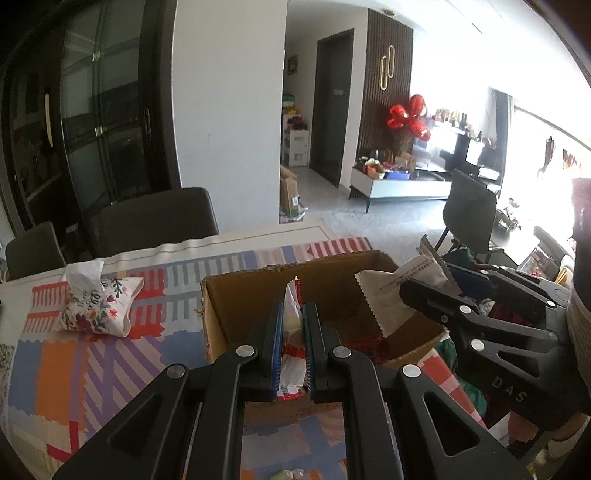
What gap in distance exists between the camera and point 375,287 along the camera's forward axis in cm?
14.8

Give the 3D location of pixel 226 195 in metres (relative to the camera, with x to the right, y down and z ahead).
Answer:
(-0.399, -0.334, 1.309)

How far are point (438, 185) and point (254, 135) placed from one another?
97.95 inches

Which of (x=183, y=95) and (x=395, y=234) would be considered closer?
(x=183, y=95)

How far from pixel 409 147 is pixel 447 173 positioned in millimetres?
1083

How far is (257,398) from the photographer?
69 mm

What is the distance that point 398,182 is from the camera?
7.071 ft

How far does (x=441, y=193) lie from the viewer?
8.371 ft

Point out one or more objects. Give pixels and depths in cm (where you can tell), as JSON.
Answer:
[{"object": "patterned tablecloth", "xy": [55, 369]}, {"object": "open cardboard box", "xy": [225, 321], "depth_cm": 28.6}, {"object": "flowered tissue pouch", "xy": [96, 307]}]

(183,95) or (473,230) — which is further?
(473,230)

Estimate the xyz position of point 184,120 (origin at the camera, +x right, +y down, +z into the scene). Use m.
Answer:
(-0.565, -0.681, 0.945)

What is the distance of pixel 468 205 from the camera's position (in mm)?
1032

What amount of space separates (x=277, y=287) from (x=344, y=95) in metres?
2.819

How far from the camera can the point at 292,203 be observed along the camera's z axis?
153.3cm

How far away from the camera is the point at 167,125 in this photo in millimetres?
917

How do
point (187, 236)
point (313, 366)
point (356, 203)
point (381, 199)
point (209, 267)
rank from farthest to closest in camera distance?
1. point (356, 203)
2. point (381, 199)
3. point (187, 236)
4. point (209, 267)
5. point (313, 366)

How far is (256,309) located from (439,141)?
3521 millimetres

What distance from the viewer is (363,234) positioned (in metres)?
1.963
